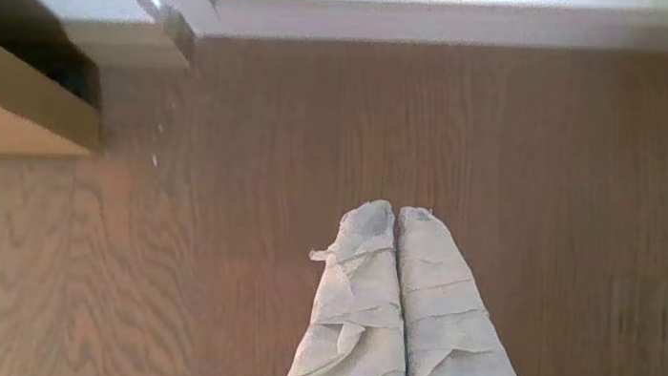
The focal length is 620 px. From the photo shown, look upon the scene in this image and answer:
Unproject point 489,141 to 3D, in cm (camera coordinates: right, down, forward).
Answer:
(14.6, -4.2, 59.3)

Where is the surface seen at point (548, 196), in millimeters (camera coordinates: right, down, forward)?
(200, 9, 584)

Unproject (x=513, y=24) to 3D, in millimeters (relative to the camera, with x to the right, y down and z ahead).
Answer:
(161, -145, 575)

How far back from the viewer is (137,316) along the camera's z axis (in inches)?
22.76

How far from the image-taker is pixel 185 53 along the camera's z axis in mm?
595

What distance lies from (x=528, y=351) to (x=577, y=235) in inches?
4.64

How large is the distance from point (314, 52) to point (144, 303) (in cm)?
29.0

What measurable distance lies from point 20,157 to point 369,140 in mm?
339

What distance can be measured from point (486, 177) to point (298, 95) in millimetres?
194

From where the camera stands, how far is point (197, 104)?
60.9 centimetres

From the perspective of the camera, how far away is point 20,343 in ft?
1.90

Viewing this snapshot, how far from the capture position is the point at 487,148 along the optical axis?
1.943 ft

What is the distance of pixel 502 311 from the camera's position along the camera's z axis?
568mm

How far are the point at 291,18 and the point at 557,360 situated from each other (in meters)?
0.40

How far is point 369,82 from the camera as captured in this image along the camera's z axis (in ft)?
1.99

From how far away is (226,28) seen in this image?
0.60 meters

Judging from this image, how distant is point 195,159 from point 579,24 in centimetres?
37.3

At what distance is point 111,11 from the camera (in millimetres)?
521
